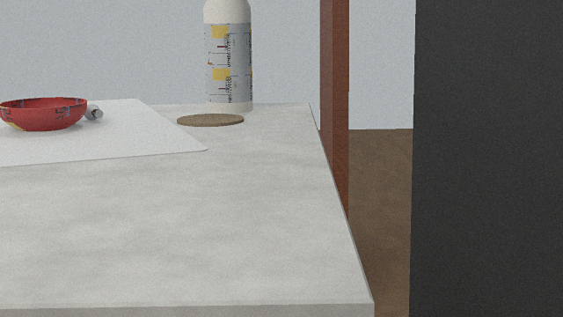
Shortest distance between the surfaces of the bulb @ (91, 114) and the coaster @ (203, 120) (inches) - 3.8 inches
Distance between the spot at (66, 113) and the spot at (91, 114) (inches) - 3.2 inches
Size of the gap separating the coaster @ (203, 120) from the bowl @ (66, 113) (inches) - 4.5 inches
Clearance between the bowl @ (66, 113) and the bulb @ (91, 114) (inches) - 0.5 inches
